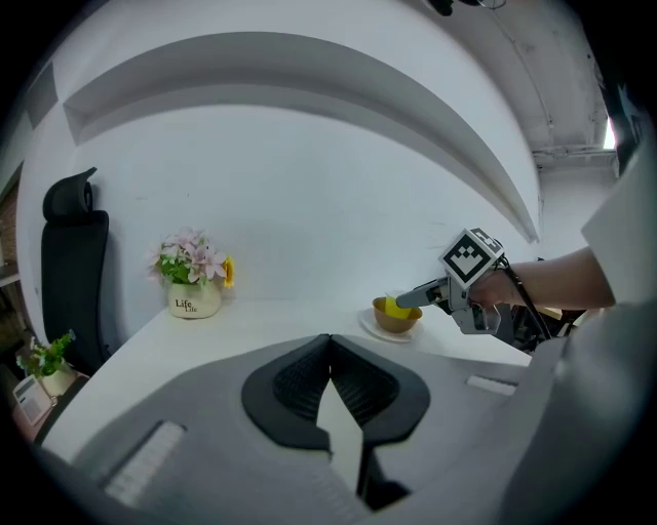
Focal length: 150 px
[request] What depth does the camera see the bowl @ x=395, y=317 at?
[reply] It's 29.8 cm away.
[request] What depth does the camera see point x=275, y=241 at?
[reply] It's 40.3 cm away.
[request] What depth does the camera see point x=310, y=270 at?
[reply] It's 44.5 cm away.
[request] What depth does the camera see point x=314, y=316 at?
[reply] It's 36.7 cm away.
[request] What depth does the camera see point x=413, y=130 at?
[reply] It's 45.8 cm away.
